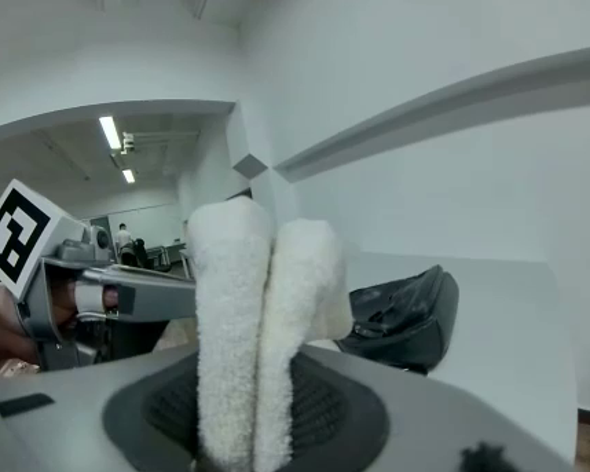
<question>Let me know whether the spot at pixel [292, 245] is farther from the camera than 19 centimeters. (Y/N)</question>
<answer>N</answer>
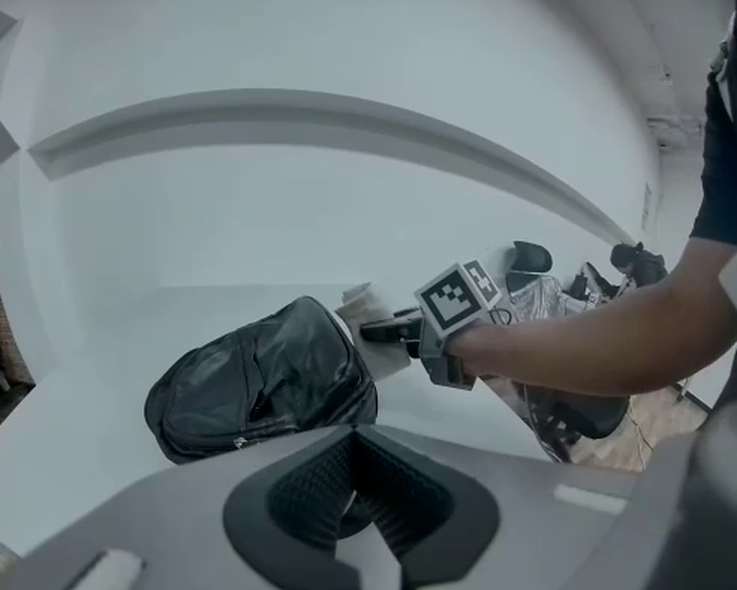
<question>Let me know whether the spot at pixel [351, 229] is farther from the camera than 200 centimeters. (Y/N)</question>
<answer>N</answer>
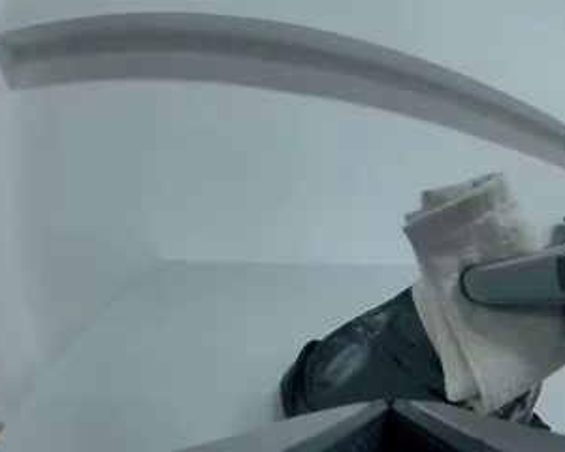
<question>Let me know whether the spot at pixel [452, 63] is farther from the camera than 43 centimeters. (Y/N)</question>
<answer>Y</answer>
